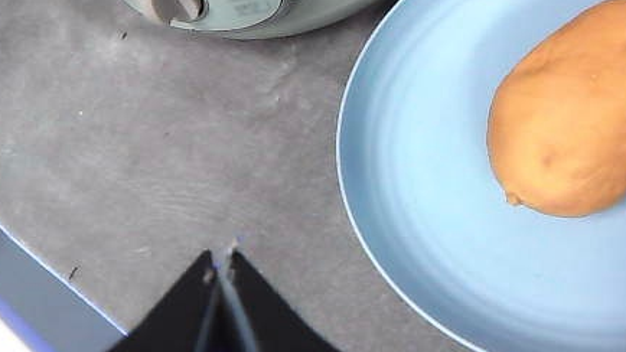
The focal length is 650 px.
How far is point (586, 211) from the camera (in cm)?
24.7
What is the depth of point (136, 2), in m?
0.33
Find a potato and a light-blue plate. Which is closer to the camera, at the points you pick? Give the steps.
Potato: at (579, 119), depth ≈ 23.2 cm
Light-blue plate: at (563, 299), depth ≈ 26.3 cm
Compare the depths: 23.2 < 26.3
Closer to the camera: potato
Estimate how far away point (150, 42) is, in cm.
42.6
